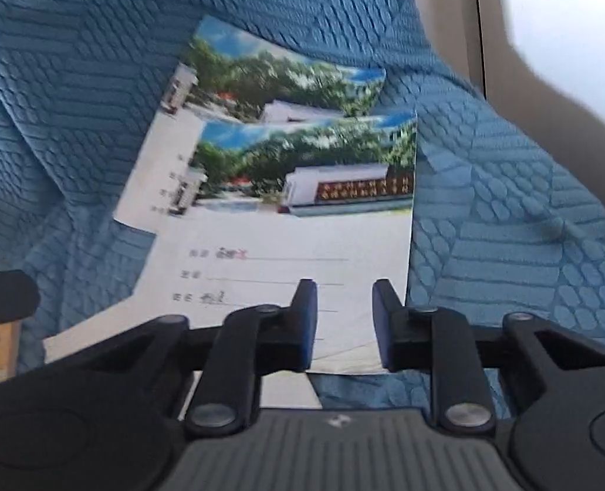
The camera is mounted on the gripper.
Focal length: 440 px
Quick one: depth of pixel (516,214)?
21 centimeters
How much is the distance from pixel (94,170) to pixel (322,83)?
21 centimeters
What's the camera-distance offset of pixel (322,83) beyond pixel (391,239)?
10 centimeters
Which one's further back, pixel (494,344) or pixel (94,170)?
pixel (94,170)
